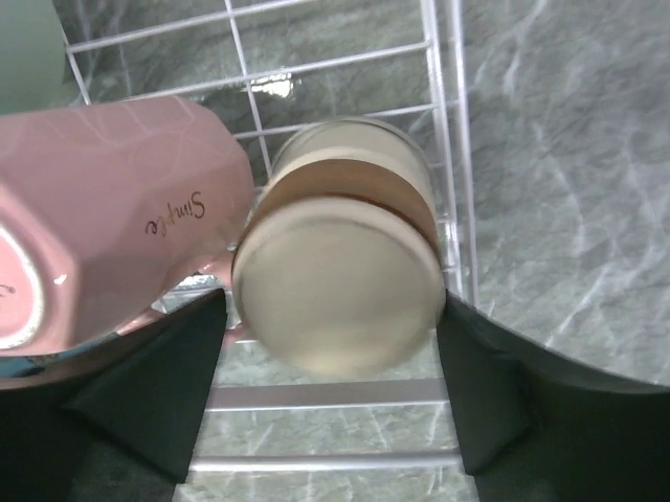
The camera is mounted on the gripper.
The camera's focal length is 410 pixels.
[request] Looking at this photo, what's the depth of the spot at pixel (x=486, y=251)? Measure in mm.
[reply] 252
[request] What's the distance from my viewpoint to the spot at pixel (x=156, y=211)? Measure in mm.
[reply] 134
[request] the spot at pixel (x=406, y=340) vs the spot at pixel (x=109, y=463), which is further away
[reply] spot at pixel (x=406, y=340)
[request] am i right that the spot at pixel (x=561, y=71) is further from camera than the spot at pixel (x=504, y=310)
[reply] no
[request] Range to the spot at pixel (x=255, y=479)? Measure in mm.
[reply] 358
